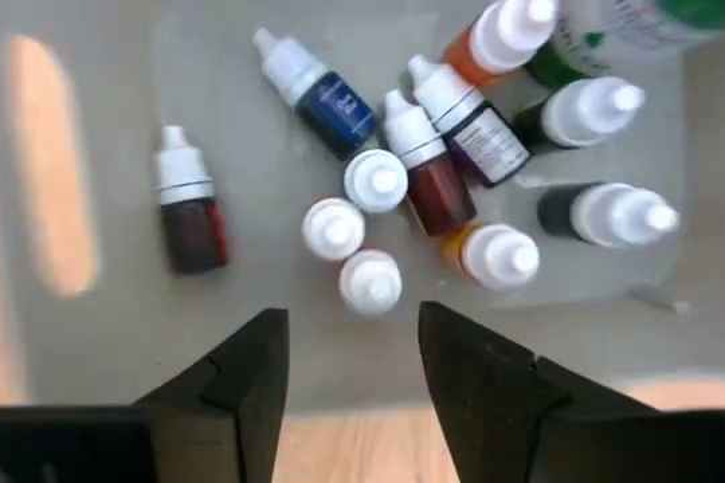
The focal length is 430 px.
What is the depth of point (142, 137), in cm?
15.1
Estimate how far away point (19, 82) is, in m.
0.150
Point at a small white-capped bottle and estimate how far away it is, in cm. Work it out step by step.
Position in the image: (369, 279)
Opposite edges: (371, 250), (371, 315)
Size in the image = 315 - 250 = 65 px
True size ≈ 1.8 cm
Depth = focal length · true size / size in the image = 430 · 1.8 / 65 = 11.9 cm
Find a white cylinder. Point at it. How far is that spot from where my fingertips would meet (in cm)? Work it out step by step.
Where the fingertips would meet: pixel (356, 316), depth ≈ 10.9 cm
White cylinder: pixel (375, 173), depth ≈ 12.4 cm
Ahead = object depth - fingertip depth = 12.4 - 10.9 = 1.5 cm
Right of the fingertips ≈ 0.7 cm
Down from the fingertips ≈ -3.8 cm
Total distance = √(ahead² + right² + down²) = √(1.5² + 0.7² + (-3.8)²) = 4.1 cm
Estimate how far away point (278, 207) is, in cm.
15.2
